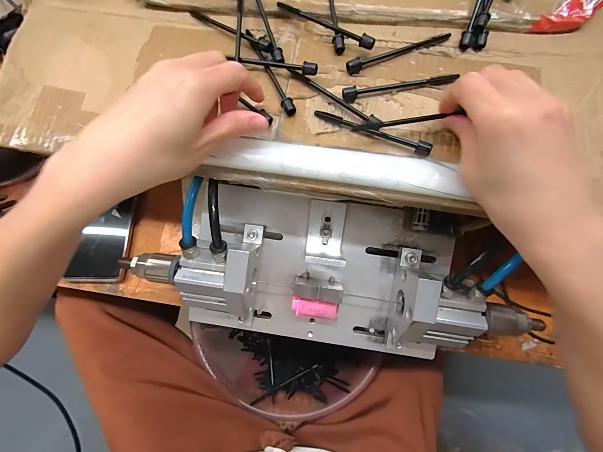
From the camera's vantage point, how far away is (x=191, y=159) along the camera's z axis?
0.19 meters

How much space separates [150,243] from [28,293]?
0.17 m

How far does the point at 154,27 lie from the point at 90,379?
44.8 centimetres

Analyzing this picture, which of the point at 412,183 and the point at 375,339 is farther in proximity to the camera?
the point at 375,339

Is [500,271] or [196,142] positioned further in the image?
[500,271]

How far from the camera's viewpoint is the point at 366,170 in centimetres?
21.8

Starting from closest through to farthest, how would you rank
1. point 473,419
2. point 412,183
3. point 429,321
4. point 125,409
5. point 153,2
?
point 412,183, point 429,321, point 153,2, point 125,409, point 473,419

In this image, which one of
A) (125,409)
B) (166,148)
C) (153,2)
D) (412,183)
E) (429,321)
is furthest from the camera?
(125,409)

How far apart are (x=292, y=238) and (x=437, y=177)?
0.16 meters

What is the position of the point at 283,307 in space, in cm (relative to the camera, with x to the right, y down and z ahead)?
(-2.0, 9.1, 31.7)

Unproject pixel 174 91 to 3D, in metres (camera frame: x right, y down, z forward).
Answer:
(-0.075, -0.079, 0.166)

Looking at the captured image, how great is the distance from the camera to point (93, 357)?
1.311 ft

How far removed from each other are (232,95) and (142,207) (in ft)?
0.75

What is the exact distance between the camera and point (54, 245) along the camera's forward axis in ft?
0.57

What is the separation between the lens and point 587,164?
22.5 centimetres

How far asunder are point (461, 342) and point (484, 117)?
8.16 inches

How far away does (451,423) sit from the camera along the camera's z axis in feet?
2.17

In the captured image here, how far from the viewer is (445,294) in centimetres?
24.5

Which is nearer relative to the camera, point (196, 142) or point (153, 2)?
point (196, 142)

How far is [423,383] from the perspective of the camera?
0.44 meters

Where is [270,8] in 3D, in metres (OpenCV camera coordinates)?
(-0.030, -0.207, 0.271)

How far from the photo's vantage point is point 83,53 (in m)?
0.27

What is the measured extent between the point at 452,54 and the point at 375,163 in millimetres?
135
